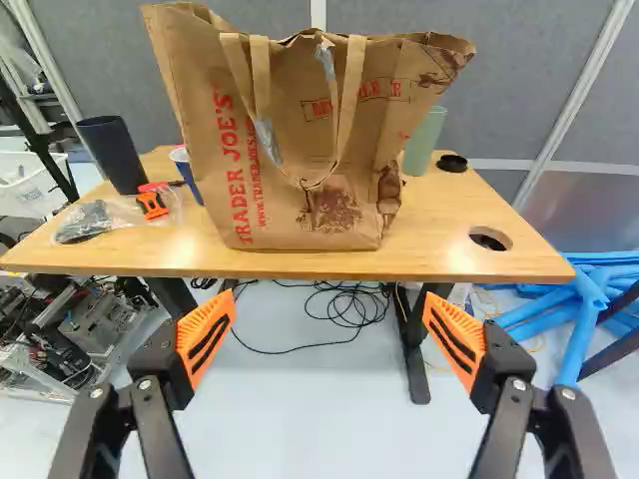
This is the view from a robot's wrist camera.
What's the distance from my viewpoint to point <366, 452>? 72.4 cm
Point <331, 214> vs point <392, 54>, which is nearer the lens? Point <392, 54>
In this photo, does point <585, 435> lie less than 2.6 cm from the point the shot was taken from? No
Okay, point <483, 124> versus point <274, 265>: which one's closer to the camera? Point <274, 265>
Depth of point <238, 198> from the viewer? 39.0 cm
